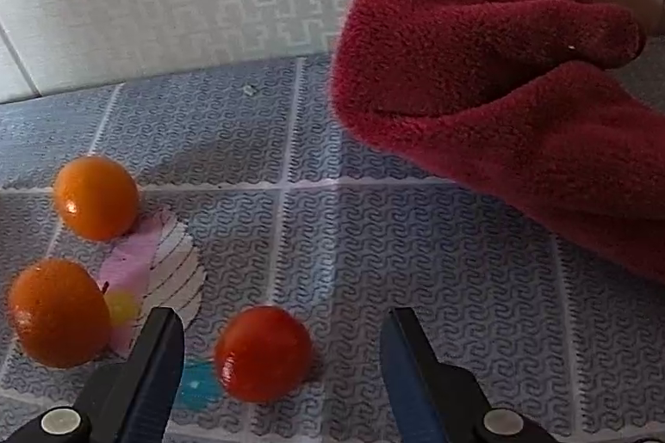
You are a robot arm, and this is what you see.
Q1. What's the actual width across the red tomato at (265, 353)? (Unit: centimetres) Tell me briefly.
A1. Something like 2.8 centimeters.

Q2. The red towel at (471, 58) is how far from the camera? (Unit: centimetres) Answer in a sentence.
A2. That's 16.0 centimeters.

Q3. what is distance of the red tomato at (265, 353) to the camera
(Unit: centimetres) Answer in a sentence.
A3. It's roughly 15.0 centimeters from the lens.

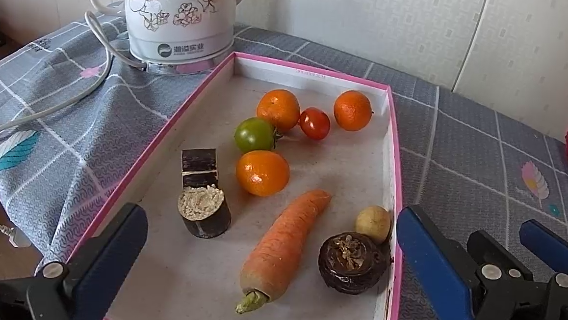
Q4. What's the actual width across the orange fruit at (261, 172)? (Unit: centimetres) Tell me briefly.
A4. Something like 3.9 centimeters.

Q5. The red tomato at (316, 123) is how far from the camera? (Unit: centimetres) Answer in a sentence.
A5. That's 26.9 centimeters.

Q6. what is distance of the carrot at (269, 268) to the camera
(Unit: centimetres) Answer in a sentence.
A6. It's roughly 15.0 centimeters from the lens.

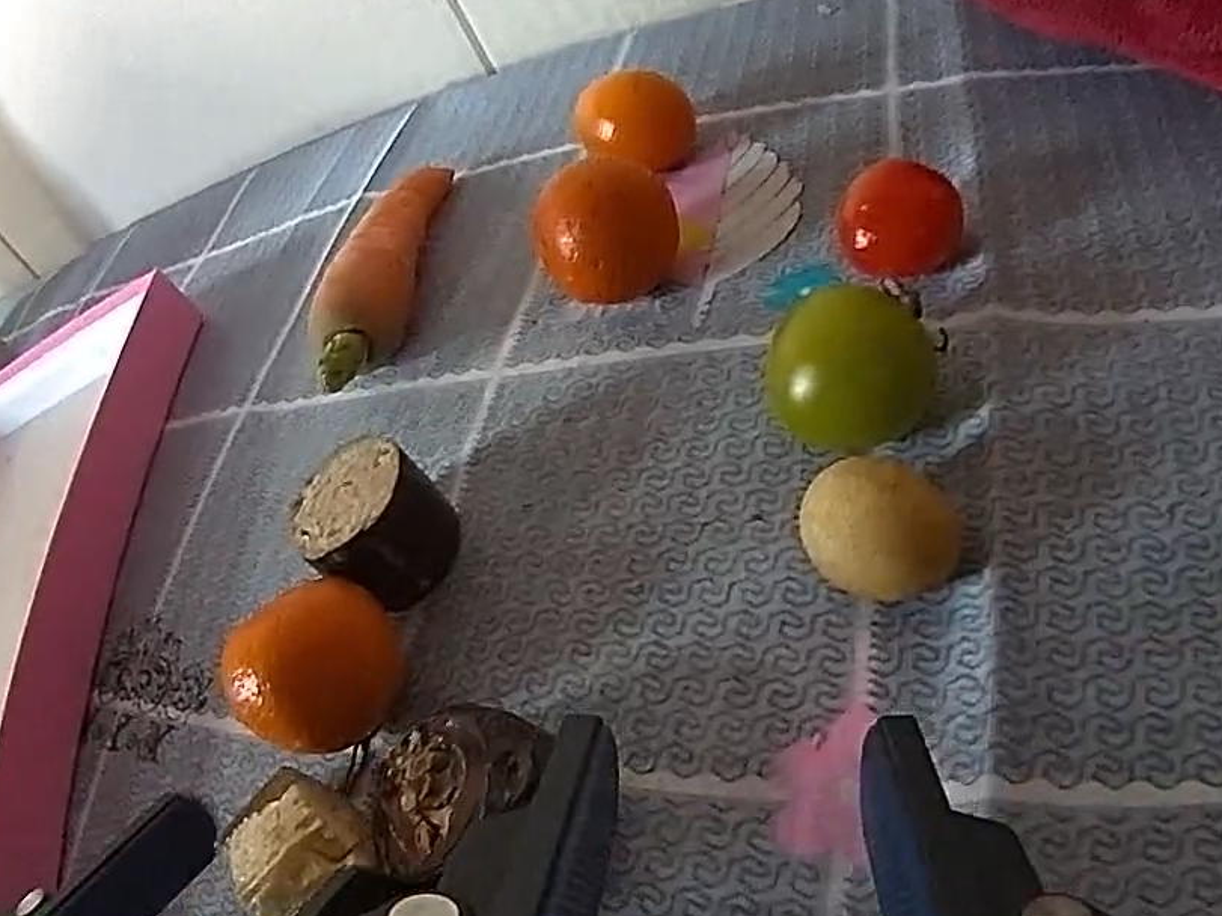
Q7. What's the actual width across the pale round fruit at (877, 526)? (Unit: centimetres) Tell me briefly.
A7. Something like 2.9 centimeters.

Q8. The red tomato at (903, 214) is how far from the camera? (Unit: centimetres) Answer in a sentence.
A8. That's 20.2 centimeters.

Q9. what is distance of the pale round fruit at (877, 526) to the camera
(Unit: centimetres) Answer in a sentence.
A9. It's roughly 15.7 centimeters from the lens.

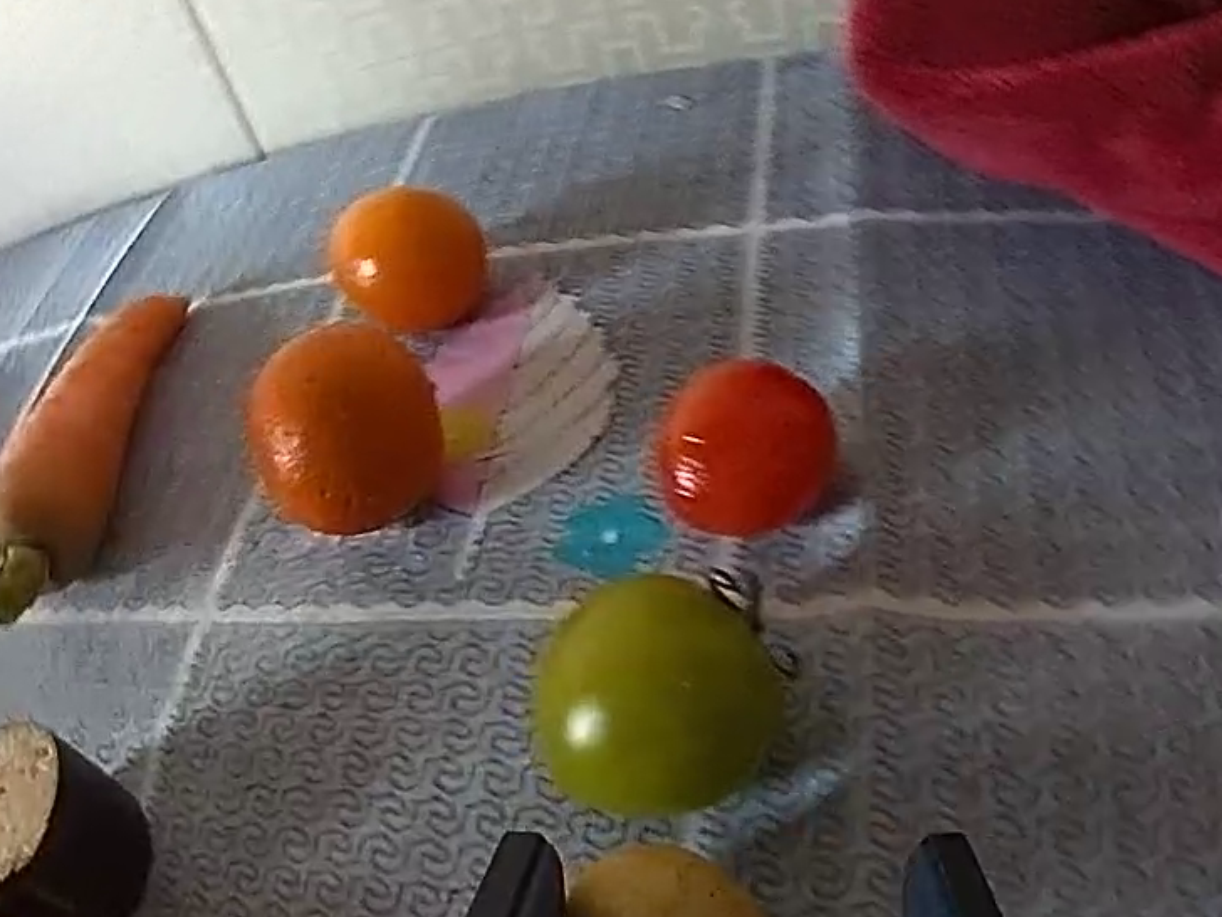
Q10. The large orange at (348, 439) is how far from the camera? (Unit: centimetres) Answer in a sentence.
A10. That's 16.9 centimeters.

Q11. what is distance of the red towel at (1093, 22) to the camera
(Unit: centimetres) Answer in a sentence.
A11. It's roughly 16.8 centimeters from the lens.

